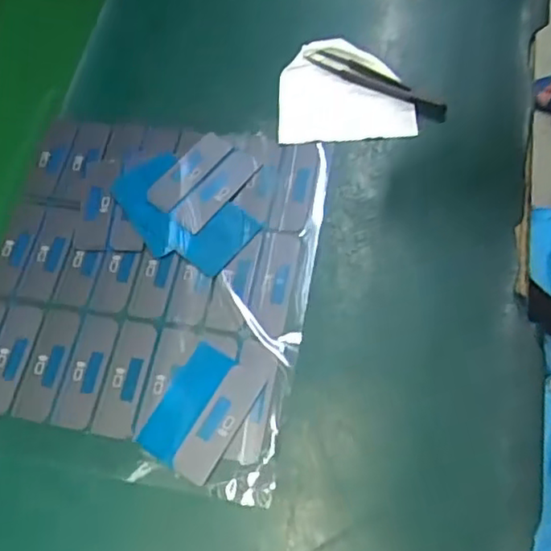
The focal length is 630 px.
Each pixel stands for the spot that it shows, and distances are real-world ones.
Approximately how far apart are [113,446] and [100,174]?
19.2 centimetres

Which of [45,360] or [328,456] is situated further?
[45,360]

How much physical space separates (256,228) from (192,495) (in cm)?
17.2

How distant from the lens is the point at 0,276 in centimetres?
43.5

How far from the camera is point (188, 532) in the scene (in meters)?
0.348

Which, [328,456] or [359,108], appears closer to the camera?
[328,456]

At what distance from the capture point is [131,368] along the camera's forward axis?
39.1 centimetres

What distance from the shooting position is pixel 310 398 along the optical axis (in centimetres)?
37.2

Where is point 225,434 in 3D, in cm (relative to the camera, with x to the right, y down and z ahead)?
(-2.9, 9.2, 36.7)

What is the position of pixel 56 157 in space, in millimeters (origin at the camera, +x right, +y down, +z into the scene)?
(-162, -88, 465)

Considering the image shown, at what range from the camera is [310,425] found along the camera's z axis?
1.202ft

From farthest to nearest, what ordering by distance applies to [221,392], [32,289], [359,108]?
1. [359,108]
2. [32,289]
3. [221,392]

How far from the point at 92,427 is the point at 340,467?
148mm

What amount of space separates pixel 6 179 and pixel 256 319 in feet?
0.752

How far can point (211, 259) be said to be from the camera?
41.8 centimetres

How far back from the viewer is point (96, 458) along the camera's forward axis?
369 mm

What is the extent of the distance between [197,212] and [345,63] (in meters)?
0.159

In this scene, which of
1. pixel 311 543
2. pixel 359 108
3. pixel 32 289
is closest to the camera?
pixel 311 543

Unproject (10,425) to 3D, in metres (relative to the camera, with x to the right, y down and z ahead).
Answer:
(-0.157, 0.089, 0.377)

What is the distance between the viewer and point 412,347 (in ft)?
1.245

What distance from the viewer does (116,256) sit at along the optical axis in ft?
1.401

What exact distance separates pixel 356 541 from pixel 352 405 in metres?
0.072

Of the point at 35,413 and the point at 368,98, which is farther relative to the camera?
the point at 368,98
